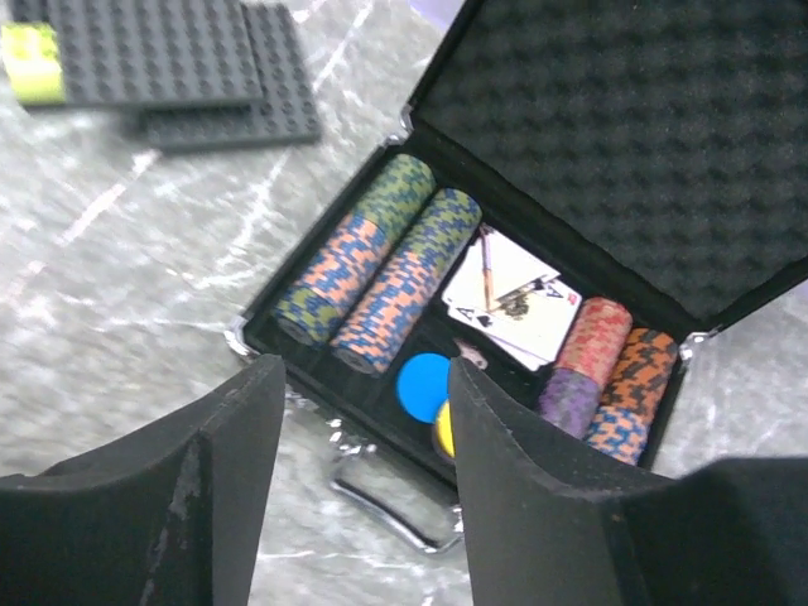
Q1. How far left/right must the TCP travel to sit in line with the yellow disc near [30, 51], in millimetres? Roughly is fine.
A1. 239 millimetres left

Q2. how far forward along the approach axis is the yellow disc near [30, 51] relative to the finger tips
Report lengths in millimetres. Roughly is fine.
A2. 288 millimetres

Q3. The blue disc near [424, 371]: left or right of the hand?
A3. right

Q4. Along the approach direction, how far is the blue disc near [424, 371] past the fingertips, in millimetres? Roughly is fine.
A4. 133 millimetres

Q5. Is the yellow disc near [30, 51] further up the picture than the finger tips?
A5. yes

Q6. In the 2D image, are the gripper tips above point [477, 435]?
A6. yes

